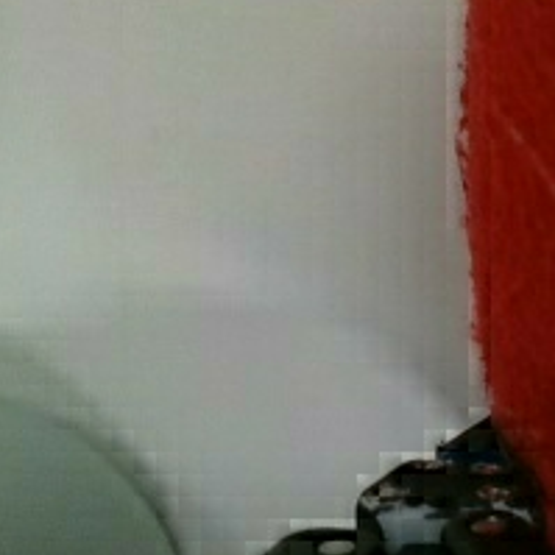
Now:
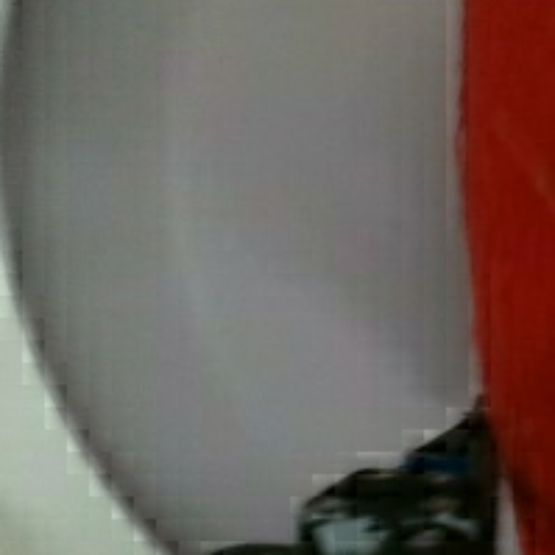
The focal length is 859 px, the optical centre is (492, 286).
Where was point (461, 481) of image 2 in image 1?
on the gripper
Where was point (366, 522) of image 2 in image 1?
on the gripper
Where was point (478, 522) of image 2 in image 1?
on the gripper
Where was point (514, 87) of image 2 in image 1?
moved
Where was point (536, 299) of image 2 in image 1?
moved
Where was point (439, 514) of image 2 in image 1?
on the gripper
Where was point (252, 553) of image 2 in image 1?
on the gripper
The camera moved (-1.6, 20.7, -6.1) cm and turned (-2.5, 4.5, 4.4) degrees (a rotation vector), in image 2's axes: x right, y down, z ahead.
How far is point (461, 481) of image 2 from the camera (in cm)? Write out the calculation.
Match in image 1: it moves with the camera, so can't triangulate
Depth by eye ~ 12.5 cm
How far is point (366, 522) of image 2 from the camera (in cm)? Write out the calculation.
Match in image 1: it moves with the camera, so can't triangulate
Depth by eye ~ 11.0 cm
